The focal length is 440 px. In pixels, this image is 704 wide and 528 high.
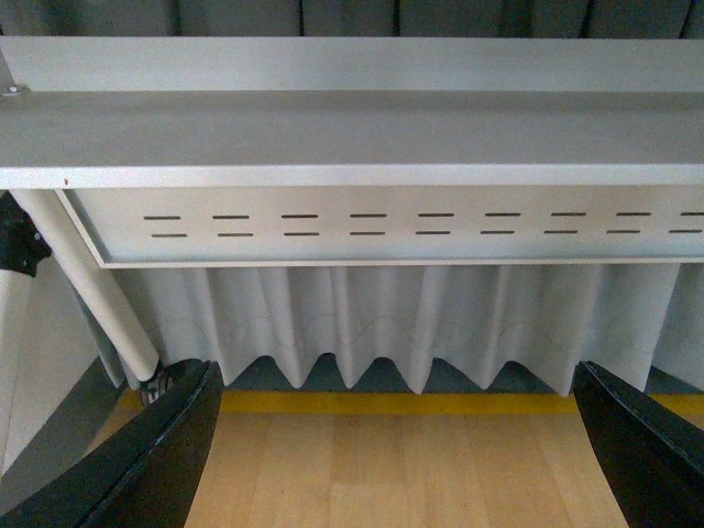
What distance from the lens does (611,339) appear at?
0.724m

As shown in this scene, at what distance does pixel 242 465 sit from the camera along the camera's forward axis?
71.8 centimetres

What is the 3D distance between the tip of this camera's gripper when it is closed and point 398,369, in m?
0.751

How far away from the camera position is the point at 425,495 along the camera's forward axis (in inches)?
26.82

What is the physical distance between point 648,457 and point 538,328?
0.769m

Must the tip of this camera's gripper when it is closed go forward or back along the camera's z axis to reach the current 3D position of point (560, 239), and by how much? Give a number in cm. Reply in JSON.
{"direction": "forward", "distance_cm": 44.5}

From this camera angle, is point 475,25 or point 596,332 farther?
point 596,332

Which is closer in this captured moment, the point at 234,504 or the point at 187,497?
the point at 187,497

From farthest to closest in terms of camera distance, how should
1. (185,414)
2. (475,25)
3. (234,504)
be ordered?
(234,504) → (475,25) → (185,414)

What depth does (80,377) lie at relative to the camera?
2.353ft

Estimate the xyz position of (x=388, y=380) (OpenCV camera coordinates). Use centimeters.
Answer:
(7.1, 20.9, 83.6)

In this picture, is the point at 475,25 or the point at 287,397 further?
the point at 287,397

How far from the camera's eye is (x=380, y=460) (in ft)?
2.386

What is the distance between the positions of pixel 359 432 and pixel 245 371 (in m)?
0.243

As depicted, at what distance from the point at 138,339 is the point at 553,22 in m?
0.739

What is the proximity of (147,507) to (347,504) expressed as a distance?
2.238 feet

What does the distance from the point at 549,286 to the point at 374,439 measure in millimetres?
400

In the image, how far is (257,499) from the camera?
67.6cm

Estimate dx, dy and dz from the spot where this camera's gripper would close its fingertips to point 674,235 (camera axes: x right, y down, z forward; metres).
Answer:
(0.409, -0.066, 0.460)

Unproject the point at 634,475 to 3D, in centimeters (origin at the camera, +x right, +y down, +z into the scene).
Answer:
(5.2, 3.8, 8.0)

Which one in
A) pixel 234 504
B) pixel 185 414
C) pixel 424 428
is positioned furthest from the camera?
pixel 424 428

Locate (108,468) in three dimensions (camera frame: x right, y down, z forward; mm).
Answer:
(-37, 30, 67)

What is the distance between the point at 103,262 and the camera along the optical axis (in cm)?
52.7

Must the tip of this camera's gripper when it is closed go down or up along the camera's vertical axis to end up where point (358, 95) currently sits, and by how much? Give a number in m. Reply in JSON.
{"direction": "up", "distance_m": 0.227}

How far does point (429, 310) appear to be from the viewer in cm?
73.9

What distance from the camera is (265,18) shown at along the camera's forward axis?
543 mm

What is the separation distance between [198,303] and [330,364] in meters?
0.265
